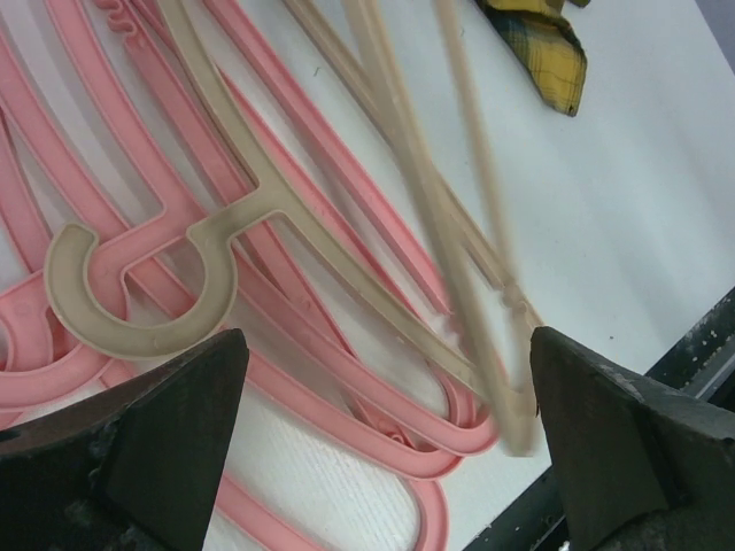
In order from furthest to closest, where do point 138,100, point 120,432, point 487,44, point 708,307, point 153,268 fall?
point 708,307, point 487,44, point 138,100, point 153,268, point 120,432

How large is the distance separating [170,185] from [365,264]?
0.377ft

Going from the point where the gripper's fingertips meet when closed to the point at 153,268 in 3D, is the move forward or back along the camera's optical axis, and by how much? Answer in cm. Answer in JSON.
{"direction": "forward", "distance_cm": 9.3}

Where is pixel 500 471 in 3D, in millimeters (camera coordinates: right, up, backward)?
(85, -125, -311)

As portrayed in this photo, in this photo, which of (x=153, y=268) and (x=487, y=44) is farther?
(x=487, y=44)

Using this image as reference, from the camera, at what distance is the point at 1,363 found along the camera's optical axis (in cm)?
22.2

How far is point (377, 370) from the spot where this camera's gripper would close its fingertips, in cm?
14.8

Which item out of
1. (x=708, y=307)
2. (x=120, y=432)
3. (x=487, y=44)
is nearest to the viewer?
(x=120, y=432)

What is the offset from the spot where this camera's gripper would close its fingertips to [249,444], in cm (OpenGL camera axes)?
(-6.6, -6.8, -10.8)

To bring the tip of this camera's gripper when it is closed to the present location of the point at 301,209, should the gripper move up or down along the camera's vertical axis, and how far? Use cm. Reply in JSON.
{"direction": "up", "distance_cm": 5.7}

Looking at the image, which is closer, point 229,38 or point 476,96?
point 229,38

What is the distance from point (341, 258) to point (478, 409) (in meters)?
0.13

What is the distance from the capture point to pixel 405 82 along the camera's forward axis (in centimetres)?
35.3

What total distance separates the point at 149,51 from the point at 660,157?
43.7cm

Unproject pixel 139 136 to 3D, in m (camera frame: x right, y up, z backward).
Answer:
(-0.115, 0.071, -0.257)

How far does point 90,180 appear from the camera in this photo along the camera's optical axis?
0.808 feet

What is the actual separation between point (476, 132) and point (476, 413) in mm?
204

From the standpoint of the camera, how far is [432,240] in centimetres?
32.9

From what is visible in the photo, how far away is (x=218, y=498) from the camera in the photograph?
0.24 m

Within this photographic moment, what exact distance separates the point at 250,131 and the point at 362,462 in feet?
0.64

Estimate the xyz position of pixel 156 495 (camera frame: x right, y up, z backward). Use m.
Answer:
(-0.039, -0.041, -0.094)

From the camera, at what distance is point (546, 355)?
0.13m

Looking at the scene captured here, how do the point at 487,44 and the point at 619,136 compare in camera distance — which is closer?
the point at 487,44

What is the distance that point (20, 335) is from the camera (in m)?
0.22

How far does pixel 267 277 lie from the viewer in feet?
0.90

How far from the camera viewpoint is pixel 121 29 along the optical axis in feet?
0.91

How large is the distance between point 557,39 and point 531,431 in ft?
1.04
